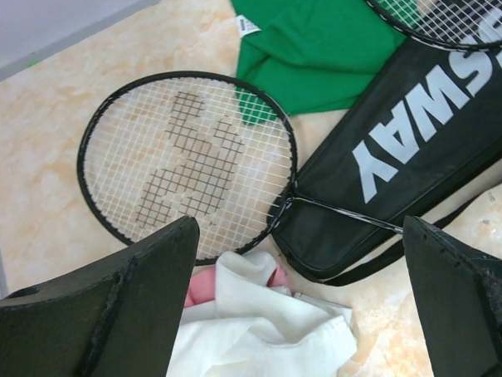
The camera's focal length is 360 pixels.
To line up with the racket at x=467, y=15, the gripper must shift right.
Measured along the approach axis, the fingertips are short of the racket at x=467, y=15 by 11 in.
